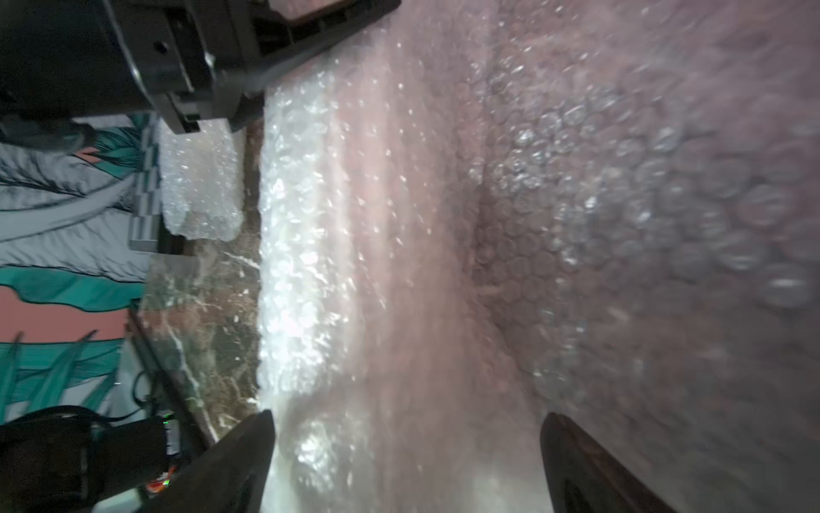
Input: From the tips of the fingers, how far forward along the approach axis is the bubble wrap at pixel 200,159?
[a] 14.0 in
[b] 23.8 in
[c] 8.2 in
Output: c
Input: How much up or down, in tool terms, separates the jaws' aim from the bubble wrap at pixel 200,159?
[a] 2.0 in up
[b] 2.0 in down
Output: a
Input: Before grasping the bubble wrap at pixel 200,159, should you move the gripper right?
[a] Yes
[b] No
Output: b
